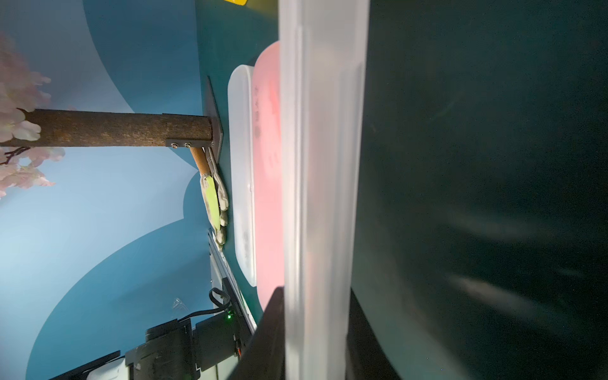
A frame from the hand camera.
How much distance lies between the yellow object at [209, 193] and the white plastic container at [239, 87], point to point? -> 26.7 centimetres
